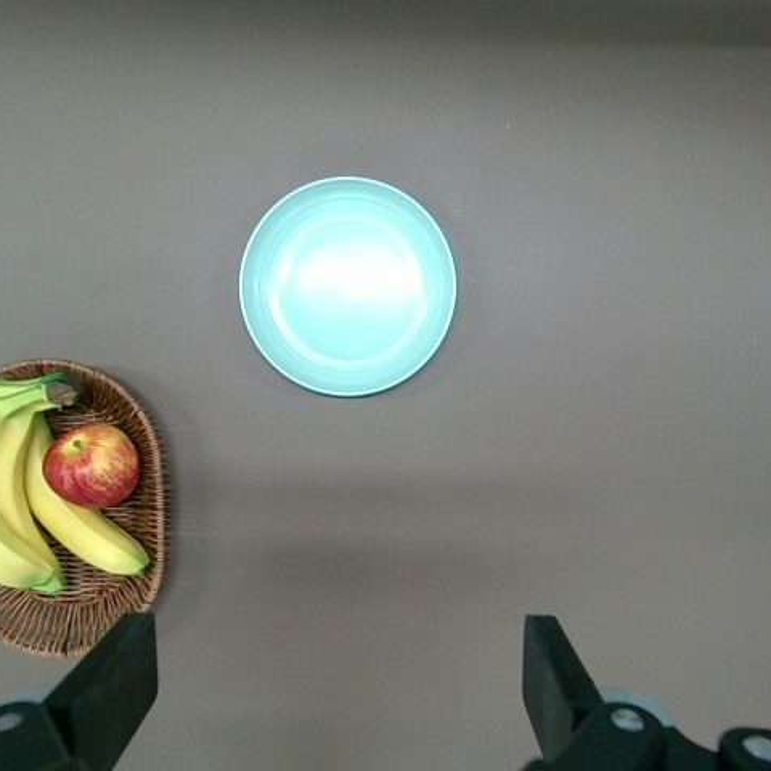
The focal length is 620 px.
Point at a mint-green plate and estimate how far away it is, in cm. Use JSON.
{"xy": [349, 288], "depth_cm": 58.0}
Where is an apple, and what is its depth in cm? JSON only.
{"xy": [92, 465], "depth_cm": 52.5}
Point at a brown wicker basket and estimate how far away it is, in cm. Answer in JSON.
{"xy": [60, 625], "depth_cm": 59.3}
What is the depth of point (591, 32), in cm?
57.5
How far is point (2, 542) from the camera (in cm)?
51.1
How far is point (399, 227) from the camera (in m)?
0.576
